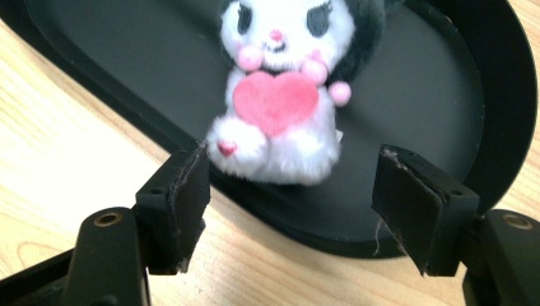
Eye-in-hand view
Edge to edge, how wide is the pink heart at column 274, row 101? Just about 31 mm.
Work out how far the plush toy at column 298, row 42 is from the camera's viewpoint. Maybe 108 mm.
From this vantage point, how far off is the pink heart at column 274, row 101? I'd say 102 mm.
